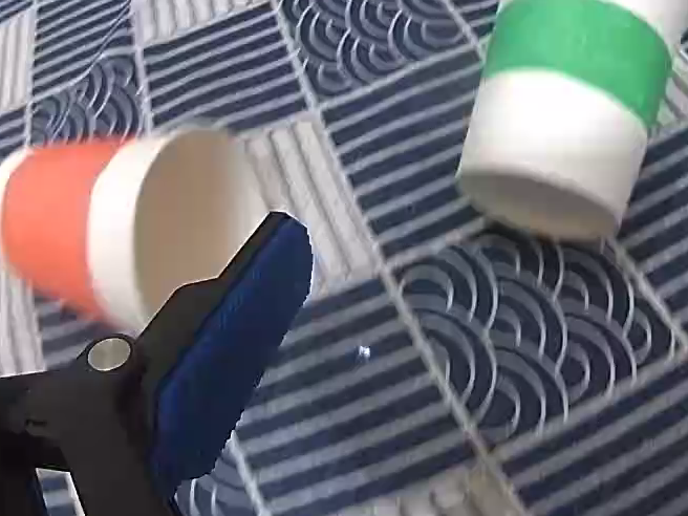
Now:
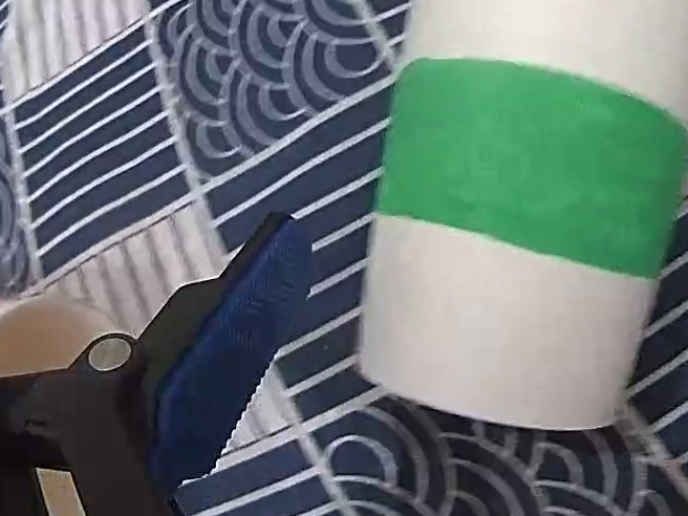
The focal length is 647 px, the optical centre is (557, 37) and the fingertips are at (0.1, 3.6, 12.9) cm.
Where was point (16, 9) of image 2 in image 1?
out of view
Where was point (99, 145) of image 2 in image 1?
[227, 76]
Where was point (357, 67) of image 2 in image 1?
[444, 38]
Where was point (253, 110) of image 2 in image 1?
[363, 60]
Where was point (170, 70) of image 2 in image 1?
[293, 32]
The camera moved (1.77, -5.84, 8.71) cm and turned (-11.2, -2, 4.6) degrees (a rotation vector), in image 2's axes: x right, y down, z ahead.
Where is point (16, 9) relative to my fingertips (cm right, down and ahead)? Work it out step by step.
Match in image 1: out of view, so can't triangulate
Depth by eye ≈ 20.7 cm
Right of the camera ≈ -23.6 cm
Down from the camera ≈ -1.2 cm
From the fingertips = (right, down, depth) - fingertips = (-23.6, -1.2, 20.7) - (0.1, 3.6, 12.9) = (-23.7, -4.8, 7.8) cm
Is that point where the fingertips would close? no
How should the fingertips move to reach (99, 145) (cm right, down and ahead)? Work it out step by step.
Match in image 1: (227, 76)
Lens distortion: too large to triangulate
Depth by eye ≈ 17.5 cm
Right of the camera ≈ -15.4 cm
Down from the camera ≈ 3.6 cm
From the fingertips = (right, down, depth) - fingertips = (-15.4, 3.6, 17.5) - (0.1, 3.6, 12.9) = (-15.5, 0.0, 4.6) cm
Is that point where the fingertips would close? no
